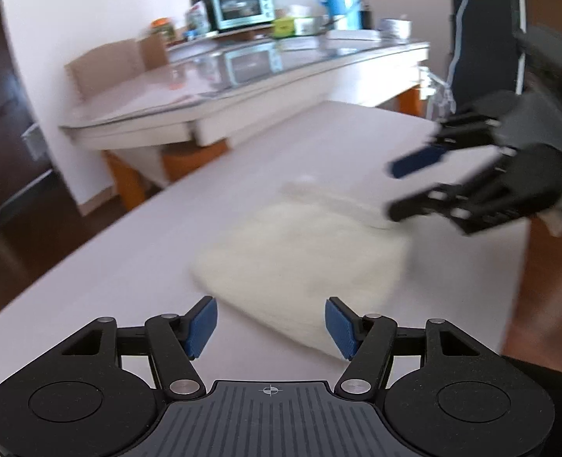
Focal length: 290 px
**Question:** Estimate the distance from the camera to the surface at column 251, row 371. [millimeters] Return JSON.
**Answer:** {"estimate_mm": 169}

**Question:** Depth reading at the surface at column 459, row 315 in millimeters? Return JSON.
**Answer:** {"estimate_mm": 171}

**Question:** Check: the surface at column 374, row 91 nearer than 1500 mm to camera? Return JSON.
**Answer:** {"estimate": true}

